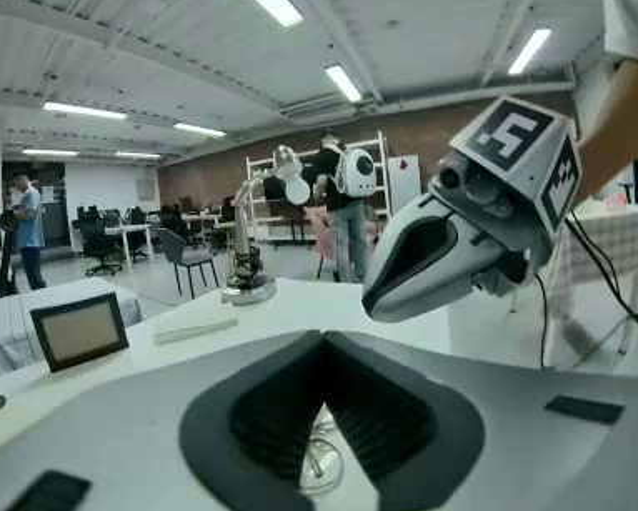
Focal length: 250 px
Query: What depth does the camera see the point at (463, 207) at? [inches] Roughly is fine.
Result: Roughly 7 inches
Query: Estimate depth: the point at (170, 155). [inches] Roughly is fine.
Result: Roughly 195 inches
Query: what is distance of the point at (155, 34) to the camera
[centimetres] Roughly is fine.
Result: Roughly 167 centimetres
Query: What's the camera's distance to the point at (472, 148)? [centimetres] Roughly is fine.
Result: Roughly 16 centimetres
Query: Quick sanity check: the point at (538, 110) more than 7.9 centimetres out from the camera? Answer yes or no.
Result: Yes
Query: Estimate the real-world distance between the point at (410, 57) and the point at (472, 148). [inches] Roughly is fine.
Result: Roughly 159 inches
